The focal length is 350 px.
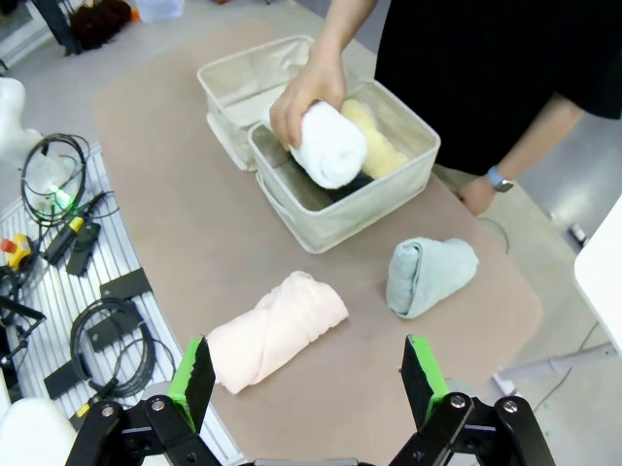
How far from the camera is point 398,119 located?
62.9cm

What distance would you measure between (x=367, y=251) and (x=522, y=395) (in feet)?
4.284

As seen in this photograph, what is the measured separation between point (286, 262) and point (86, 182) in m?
0.711

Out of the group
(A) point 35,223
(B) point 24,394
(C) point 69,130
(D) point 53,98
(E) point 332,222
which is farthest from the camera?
(D) point 53,98

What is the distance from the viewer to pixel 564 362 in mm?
856

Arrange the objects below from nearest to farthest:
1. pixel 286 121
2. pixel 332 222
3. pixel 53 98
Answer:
pixel 286 121
pixel 332 222
pixel 53 98

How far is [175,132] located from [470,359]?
78.6 cm

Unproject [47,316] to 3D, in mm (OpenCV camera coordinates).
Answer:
(-691, 196, 725)

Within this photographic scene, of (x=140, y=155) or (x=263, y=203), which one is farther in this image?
(x=140, y=155)

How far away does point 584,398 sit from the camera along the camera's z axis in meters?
1.269

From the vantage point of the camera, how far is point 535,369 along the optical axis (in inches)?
40.76

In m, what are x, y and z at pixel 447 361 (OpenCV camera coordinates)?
(0.231, 0.204, 0.544)

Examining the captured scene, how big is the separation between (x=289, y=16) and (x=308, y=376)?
2.751 metres

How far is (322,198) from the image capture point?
0.668m

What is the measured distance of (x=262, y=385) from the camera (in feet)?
1.762

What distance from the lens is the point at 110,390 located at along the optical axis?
63.7cm

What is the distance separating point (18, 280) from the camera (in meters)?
0.731

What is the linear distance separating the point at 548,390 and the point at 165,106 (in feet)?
6.289

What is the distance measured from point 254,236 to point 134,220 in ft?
0.861

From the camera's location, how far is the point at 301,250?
0.634 m

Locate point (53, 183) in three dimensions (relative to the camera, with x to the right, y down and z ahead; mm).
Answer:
(-711, -158, 782)

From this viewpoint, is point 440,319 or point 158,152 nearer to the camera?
point 440,319

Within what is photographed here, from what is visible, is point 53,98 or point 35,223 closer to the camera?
point 35,223
